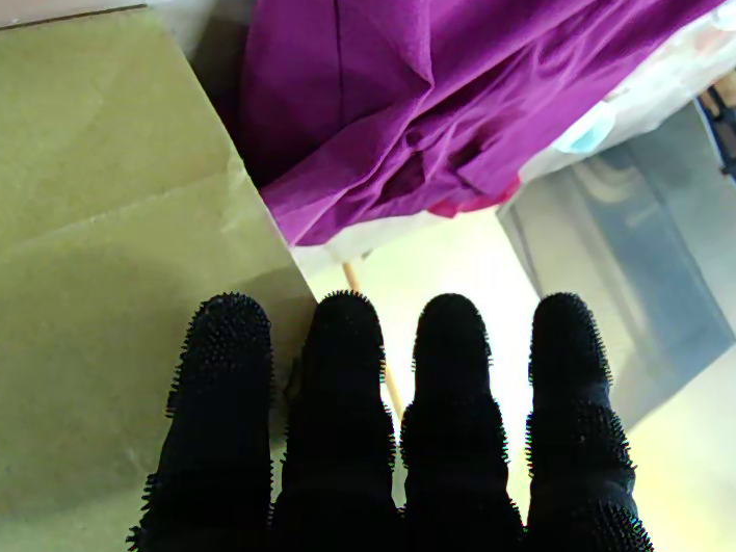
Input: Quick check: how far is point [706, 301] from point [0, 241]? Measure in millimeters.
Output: 998 millimeters
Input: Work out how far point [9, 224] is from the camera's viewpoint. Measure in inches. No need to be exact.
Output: 6 inches
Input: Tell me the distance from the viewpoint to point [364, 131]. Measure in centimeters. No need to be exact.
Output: 18 centimeters
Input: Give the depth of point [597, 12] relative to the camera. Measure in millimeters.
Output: 292 millimeters
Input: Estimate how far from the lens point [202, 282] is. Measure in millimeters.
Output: 153 millimeters
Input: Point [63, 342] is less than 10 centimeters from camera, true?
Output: No
